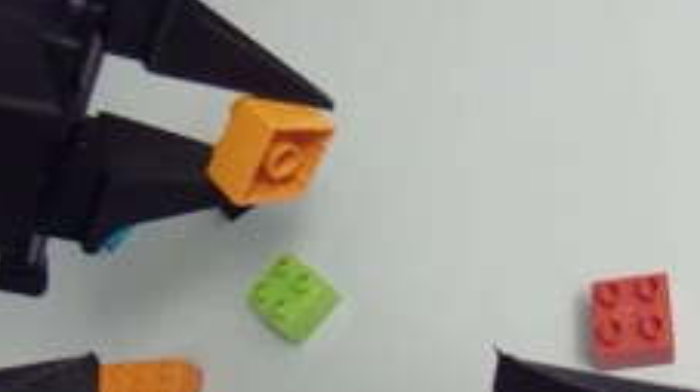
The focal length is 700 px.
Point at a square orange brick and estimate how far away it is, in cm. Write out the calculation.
Position in the image: (275, 137)
Opposite edges: (244, 204), (289, 105)
Size in the image = √((289 − 244)² + (204 − 105)²) = 109 px
Real size ≈ 3.7 cm
Distance from the camera = focal length × real size / size in the image = 700 × 3.7 / 109 = 23.8 cm
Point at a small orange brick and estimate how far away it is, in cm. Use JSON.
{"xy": [152, 387], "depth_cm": 33.4}
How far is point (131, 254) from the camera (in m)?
0.429
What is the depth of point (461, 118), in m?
0.364
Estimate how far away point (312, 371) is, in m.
0.320
